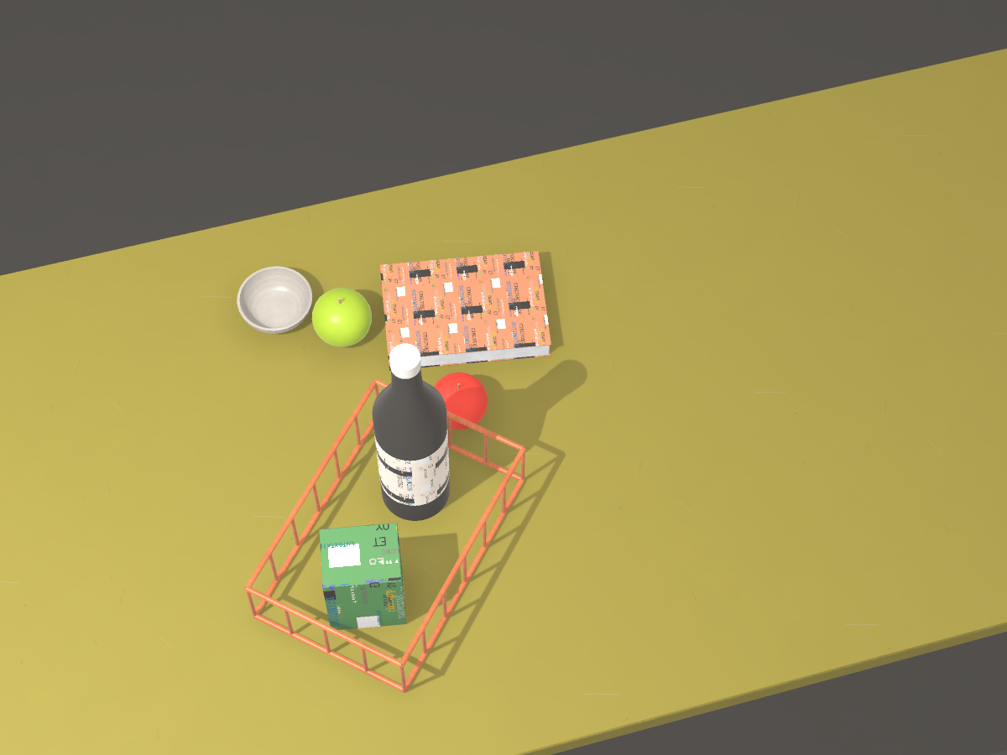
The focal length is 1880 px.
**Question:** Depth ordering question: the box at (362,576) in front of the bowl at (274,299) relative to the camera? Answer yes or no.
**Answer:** yes

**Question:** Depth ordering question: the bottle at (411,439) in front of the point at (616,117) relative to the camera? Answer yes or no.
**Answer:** yes

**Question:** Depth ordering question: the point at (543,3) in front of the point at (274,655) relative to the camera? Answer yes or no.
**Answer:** no

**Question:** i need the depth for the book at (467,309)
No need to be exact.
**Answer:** approx. 7 ft

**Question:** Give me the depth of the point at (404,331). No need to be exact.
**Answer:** approx. 7 ft

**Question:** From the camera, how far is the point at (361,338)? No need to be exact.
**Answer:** approx. 7 ft

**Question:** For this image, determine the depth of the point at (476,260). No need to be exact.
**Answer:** approx. 7 ft

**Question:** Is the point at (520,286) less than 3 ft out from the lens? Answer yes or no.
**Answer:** no

